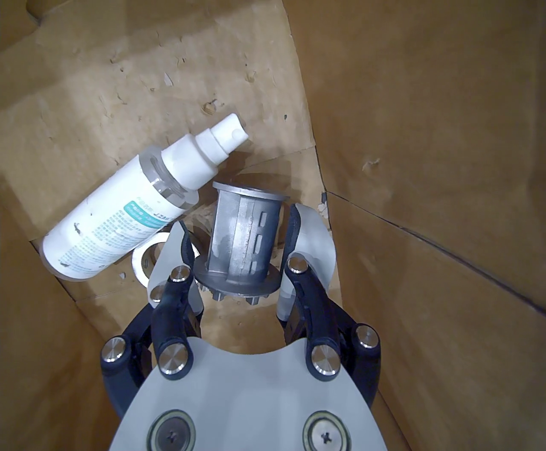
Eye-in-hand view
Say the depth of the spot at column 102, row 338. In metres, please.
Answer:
0.174
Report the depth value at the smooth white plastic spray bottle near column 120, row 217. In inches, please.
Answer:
4.1
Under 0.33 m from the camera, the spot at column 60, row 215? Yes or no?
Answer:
Yes.
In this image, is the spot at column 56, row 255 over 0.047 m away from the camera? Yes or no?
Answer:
Yes.
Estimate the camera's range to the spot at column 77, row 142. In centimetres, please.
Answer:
12.0
